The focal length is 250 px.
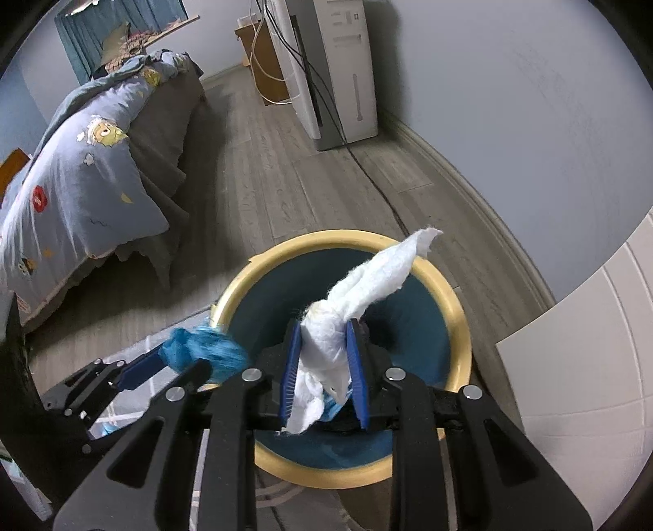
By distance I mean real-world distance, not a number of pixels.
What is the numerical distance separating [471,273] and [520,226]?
158 mm

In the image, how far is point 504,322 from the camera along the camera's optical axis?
41.9 centimetres

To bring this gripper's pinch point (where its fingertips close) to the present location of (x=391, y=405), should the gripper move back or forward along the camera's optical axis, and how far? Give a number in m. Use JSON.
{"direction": "back", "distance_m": 0.063}

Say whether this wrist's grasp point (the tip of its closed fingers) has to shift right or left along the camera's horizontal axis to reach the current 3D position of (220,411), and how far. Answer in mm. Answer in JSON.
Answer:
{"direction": "left", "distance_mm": 30}

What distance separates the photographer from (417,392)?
0.07 meters

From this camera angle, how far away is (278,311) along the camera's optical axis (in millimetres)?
327

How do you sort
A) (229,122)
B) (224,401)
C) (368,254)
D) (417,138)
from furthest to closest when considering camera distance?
(229,122) → (417,138) → (368,254) → (224,401)

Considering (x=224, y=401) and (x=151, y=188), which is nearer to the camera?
(x=224, y=401)

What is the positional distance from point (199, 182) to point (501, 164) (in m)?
0.99

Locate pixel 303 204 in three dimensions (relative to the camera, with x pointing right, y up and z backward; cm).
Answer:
(-5.8, 17.6, -68.7)

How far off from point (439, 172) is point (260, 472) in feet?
2.48

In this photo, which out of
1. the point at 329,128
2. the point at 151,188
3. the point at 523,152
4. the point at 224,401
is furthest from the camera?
the point at 329,128

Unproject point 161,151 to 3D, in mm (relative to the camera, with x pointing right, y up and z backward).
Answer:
(-570, 410, -680)

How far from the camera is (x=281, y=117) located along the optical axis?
102.4cm

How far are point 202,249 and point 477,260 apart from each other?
730 mm

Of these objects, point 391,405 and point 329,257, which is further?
point 329,257

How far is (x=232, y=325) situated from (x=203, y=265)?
1.506 feet

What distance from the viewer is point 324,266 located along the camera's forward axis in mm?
302

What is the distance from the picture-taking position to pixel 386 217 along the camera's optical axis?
0.61 meters

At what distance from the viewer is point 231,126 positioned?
1.09 meters

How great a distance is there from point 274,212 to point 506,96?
643 mm

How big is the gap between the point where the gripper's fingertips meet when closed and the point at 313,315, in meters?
0.02

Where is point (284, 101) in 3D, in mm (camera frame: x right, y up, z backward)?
(-215, 910, -1143)

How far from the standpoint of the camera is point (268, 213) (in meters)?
0.69

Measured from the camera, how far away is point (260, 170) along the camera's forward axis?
0.82 m

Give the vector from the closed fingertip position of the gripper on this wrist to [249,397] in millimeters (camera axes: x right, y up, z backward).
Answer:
(-24, -3, 62)

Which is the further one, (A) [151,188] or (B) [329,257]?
(A) [151,188]
